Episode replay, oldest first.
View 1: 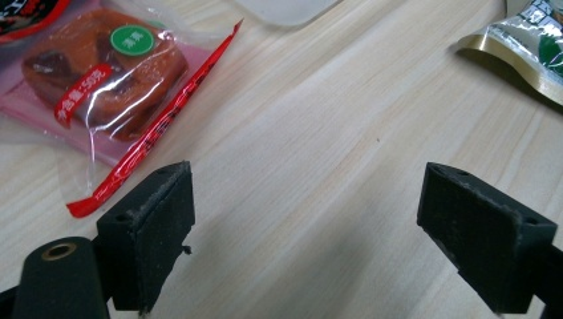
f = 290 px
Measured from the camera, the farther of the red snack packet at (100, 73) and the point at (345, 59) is the point at (345, 59).
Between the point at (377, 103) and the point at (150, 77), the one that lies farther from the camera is the point at (377, 103).
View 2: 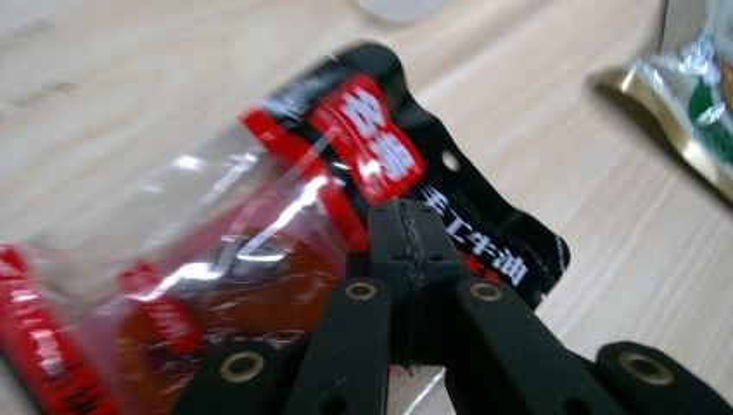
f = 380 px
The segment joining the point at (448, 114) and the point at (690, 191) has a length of 0.122 meters.
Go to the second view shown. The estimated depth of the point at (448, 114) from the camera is 0.161 meters.
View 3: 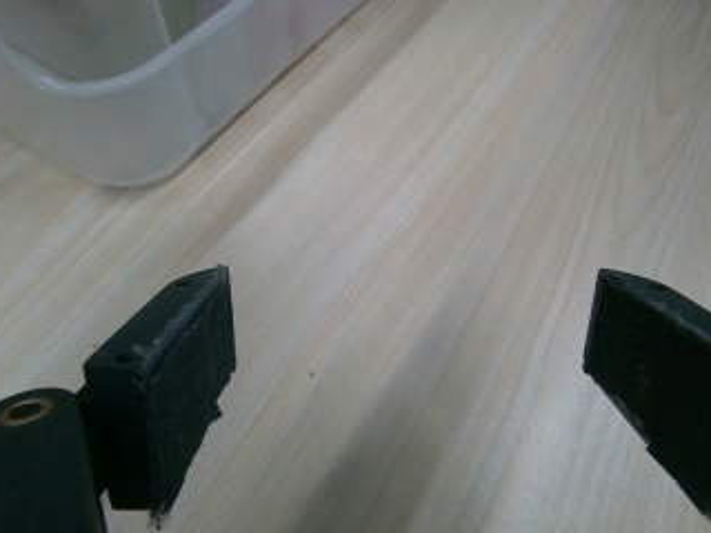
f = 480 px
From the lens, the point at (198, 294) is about 0.082 meters away.
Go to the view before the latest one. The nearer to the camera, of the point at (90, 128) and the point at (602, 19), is the point at (90, 128).
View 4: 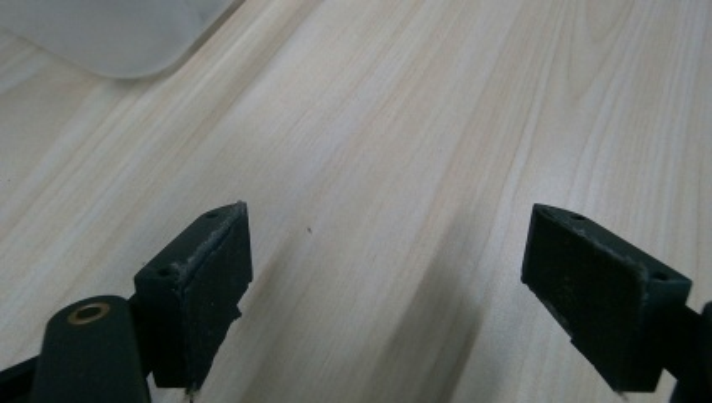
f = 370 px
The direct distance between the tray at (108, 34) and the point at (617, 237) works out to 0.181 meters.
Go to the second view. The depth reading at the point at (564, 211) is 0.157 meters.
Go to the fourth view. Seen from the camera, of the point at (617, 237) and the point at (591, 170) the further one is the point at (591, 170).
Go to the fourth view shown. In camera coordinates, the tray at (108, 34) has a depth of 0.142 meters.
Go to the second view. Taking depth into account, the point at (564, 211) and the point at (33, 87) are 0.206 meters apart.
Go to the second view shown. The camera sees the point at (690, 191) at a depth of 0.175 meters.
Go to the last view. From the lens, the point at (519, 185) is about 0.137 meters away.
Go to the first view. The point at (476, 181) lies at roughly 0.079 meters from the camera.
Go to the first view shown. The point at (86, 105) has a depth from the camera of 0.112 meters.
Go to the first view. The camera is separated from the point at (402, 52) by 0.172 meters.
